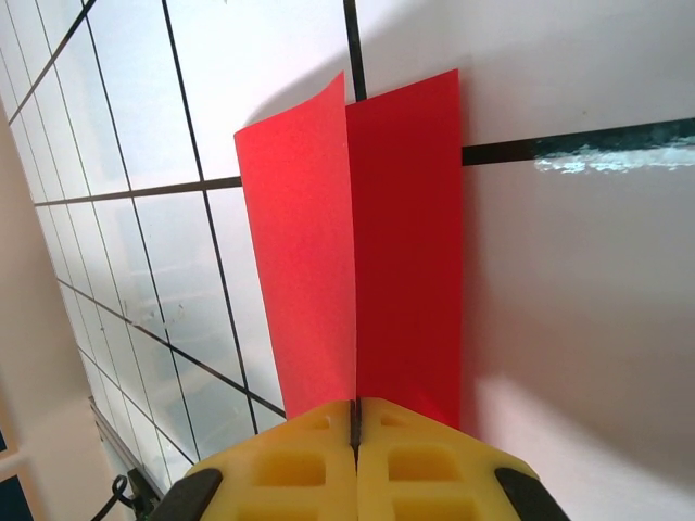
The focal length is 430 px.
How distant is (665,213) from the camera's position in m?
0.07

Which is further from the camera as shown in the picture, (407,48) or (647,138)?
(407,48)

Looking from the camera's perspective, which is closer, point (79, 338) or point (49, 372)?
point (79, 338)

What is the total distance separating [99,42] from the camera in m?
0.23

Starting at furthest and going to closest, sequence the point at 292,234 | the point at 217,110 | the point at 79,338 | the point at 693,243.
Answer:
the point at 79,338 → the point at 217,110 → the point at 292,234 → the point at 693,243

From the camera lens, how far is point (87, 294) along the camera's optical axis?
44.4 cm

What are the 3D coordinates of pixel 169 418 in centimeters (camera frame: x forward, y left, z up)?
(33.3, 13.8, -12.0)

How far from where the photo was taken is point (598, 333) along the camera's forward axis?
8.1cm

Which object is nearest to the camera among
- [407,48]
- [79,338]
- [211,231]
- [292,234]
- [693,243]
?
[693,243]

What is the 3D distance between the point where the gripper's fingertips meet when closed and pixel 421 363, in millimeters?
25

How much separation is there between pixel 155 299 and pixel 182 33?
0.17 m

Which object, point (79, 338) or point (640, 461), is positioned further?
point (79, 338)

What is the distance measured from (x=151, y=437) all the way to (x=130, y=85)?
0.33 m

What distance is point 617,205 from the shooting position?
7.3 centimetres

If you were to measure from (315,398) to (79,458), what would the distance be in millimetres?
704

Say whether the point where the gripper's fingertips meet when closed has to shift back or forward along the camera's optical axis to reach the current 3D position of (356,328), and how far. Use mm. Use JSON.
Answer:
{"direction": "forward", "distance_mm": 26}

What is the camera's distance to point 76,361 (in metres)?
0.63

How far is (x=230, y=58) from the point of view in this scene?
143 mm

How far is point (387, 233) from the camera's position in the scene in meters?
0.11

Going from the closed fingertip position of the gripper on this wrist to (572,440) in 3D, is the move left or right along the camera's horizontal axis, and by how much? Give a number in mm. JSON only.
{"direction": "right", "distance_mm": 46}

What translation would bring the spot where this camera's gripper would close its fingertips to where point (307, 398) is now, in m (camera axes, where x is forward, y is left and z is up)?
(0.059, 0.016, -0.013)

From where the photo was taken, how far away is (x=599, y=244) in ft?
0.25

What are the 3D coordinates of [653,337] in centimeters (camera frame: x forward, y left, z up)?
(7.4, -5.3, -1.3)

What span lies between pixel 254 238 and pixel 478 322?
0.09 metres

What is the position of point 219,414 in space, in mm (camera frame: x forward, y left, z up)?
(245, 73, -85)

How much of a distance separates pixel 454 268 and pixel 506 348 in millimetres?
21

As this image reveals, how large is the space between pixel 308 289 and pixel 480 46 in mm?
80
